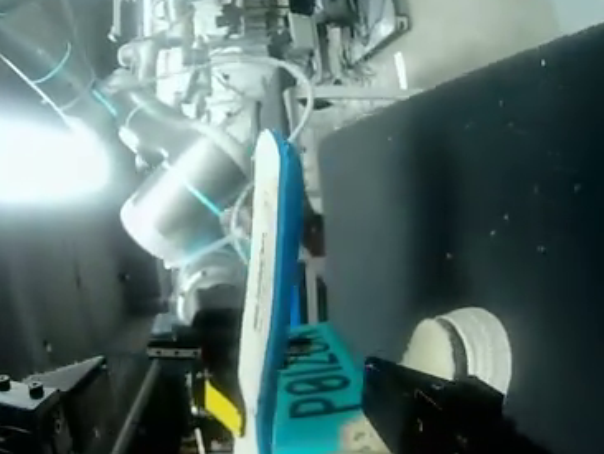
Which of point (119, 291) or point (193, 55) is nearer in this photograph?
point (193, 55)

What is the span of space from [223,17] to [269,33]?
1.657 ft

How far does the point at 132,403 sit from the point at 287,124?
4.75m

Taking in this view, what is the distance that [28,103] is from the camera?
2702 millimetres

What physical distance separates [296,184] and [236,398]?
13.8cm

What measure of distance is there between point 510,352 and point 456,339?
4.5cm

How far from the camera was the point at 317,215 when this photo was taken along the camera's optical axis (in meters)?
1.35

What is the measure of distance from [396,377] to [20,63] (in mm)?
592

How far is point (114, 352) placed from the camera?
4444mm

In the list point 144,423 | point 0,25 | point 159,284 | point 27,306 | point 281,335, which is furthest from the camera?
point 159,284

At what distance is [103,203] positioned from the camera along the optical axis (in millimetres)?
4812

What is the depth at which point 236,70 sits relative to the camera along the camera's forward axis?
14.637 ft

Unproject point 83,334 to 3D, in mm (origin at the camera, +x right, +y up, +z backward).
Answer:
(-2791, -1402, -3724)

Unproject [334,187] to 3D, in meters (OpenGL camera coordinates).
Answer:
(0.060, 0.072, -0.637)

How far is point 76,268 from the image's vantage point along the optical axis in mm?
3789

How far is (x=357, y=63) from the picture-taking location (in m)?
2.19

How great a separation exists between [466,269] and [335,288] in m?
0.44

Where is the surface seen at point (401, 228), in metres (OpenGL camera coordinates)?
(0.109, -0.001, -0.370)

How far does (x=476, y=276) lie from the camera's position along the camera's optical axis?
9.48 inches

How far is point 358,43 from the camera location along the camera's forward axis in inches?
77.26

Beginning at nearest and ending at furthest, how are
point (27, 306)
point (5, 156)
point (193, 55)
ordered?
point (193, 55)
point (5, 156)
point (27, 306)

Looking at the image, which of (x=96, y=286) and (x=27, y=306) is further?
(x=96, y=286)

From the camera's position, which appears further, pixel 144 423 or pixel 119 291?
pixel 119 291
